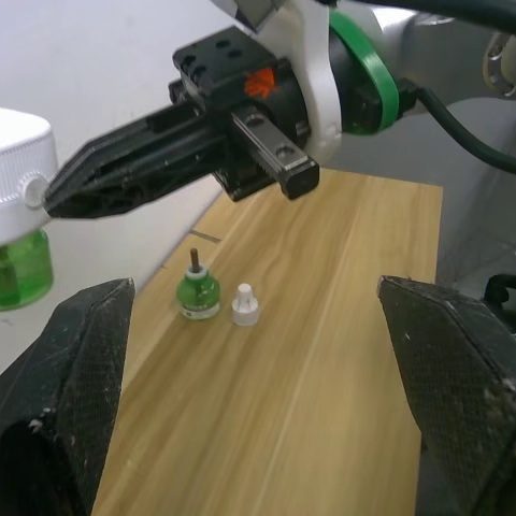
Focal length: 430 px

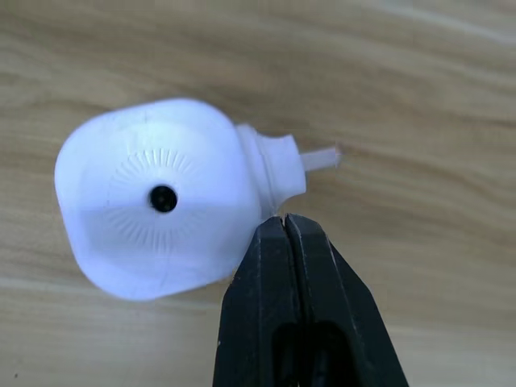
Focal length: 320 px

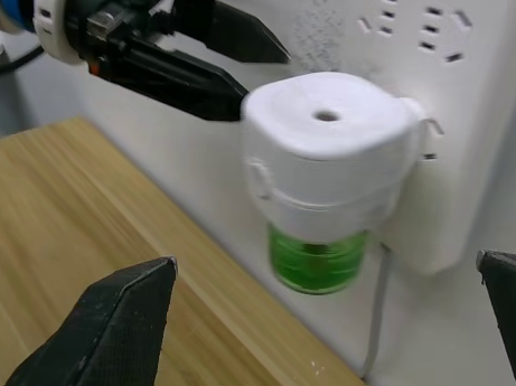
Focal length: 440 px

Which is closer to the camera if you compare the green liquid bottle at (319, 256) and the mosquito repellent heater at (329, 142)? The mosquito repellent heater
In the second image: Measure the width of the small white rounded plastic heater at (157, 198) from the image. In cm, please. 5.5 centimetres
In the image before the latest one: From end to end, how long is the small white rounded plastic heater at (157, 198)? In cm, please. 10.3 centimetres
